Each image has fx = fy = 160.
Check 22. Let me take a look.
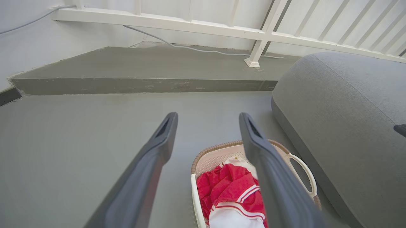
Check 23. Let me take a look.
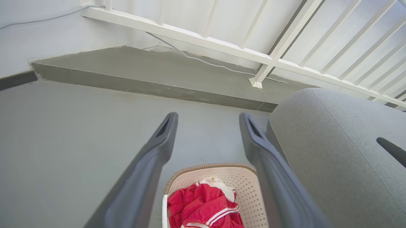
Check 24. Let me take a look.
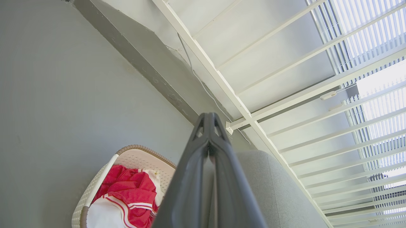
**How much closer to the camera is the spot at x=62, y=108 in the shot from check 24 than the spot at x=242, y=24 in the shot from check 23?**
36.5 centimeters

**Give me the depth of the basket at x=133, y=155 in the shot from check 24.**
41.8 centimeters

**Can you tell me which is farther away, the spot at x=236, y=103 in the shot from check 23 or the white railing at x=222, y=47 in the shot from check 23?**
the spot at x=236, y=103 in the shot from check 23

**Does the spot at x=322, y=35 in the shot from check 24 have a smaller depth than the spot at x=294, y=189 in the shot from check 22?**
no

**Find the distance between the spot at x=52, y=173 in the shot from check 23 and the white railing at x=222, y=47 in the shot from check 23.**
72.8 centimeters

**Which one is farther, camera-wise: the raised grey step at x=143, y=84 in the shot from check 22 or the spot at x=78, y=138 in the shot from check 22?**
the raised grey step at x=143, y=84 in the shot from check 22

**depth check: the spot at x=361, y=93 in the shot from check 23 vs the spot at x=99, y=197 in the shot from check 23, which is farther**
the spot at x=361, y=93 in the shot from check 23

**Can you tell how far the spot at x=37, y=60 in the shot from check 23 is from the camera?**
50.5 centimeters

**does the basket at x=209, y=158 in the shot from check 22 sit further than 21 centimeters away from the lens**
yes

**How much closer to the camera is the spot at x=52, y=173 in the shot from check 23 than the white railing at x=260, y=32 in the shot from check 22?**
32.5 centimeters

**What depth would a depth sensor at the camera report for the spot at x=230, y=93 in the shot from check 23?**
76.0 centimeters

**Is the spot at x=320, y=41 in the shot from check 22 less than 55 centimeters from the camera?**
no

